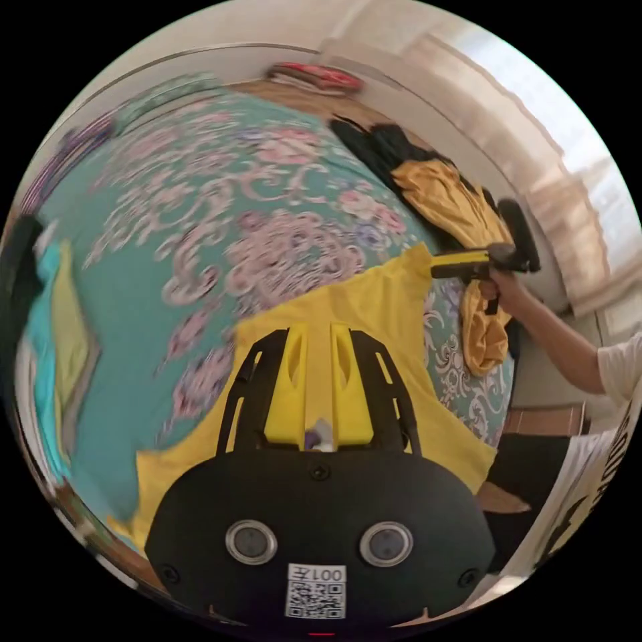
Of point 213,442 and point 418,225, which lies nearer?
point 213,442

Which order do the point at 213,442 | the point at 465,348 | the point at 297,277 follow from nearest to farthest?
the point at 213,442, the point at 297,277, the point at 465,348

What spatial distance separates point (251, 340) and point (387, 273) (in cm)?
26.4

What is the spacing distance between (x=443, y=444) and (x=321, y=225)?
1.601 feet

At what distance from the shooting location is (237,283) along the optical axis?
0.254 metres

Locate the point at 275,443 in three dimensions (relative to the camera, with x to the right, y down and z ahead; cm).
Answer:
(-1.8, 4.3, 6.1)

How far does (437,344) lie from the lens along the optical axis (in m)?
0.341

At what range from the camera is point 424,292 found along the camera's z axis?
1.156ft

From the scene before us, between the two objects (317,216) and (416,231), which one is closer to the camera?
(317,216)

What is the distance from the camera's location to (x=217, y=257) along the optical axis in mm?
253

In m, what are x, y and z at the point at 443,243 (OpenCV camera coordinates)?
(0.325, -0.229, 0.427)

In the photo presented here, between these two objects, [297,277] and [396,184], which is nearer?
[297,277]

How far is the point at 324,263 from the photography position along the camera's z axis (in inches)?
11.88

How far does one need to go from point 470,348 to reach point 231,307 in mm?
491

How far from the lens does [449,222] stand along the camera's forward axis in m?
0.390

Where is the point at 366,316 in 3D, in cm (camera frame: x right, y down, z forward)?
(6.6, -1.7, 29.6)

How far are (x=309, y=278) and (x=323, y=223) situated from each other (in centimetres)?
12.8

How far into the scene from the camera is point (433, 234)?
0.438 metres

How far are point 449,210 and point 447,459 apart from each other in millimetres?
625

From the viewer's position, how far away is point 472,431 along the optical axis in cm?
31.2

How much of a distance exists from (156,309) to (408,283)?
1.441ft

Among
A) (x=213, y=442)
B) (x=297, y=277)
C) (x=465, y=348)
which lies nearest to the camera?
(x=213, y=442)

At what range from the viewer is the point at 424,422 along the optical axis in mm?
285
